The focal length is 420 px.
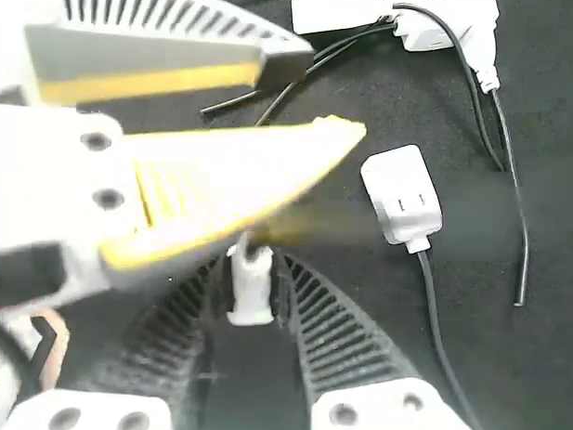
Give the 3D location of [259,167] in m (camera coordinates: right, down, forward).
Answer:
(-0.006, -0.010, 0.091)

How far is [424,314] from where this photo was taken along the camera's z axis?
9.07 inches

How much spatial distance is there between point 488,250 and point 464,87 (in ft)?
0.335

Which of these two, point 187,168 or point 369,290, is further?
point 369,290

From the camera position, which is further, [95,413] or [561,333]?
[561,333]

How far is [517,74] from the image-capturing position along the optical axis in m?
0.269

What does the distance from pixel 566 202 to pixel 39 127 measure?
271 millimetres

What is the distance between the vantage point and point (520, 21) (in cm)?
27.9

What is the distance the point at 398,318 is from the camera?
0.229m

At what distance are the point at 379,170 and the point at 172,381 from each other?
17.4 centimetres

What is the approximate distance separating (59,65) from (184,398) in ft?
0.241

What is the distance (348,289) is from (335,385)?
152 millimetres

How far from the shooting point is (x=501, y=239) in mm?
242

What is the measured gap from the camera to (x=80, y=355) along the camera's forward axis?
0.725ft

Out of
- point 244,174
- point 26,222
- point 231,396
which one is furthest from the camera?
point 231,396

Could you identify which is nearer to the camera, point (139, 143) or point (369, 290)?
point (139, 143)

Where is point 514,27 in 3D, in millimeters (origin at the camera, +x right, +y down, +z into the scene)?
(148, -123, 277)

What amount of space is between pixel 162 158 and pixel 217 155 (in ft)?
0.040

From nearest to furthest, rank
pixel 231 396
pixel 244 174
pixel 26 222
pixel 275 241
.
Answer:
pixel 26 222, pixel 244 174, pixel 231 396, pixel 275 241

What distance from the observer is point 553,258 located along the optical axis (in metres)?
0.240

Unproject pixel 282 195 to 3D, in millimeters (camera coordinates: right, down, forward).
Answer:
(-1, -4, 88)

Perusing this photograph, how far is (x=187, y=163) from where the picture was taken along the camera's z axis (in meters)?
0.084

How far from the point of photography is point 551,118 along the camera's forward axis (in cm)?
26.1
